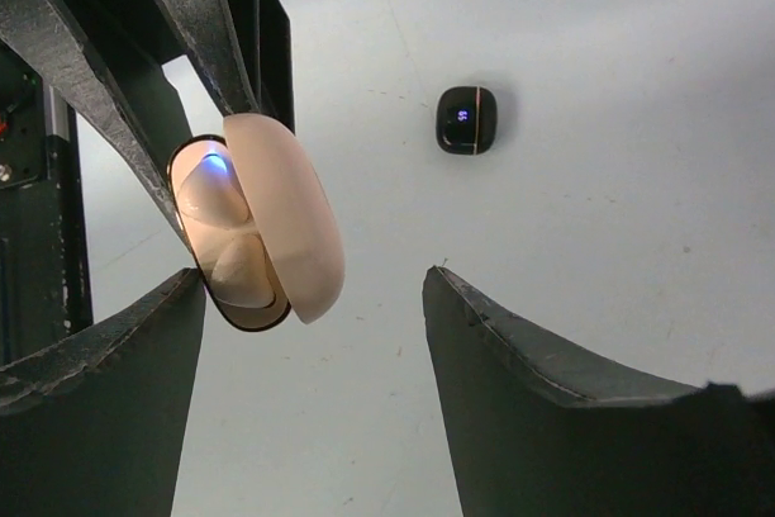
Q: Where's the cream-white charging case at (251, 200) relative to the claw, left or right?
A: left
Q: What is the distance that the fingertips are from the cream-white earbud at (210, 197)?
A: about 37 millimetres
